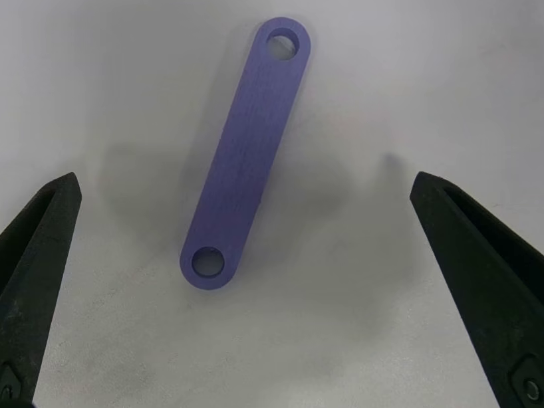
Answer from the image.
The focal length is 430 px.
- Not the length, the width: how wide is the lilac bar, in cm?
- 1.8 centimeters
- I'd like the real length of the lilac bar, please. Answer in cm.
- 9.0 centimeters
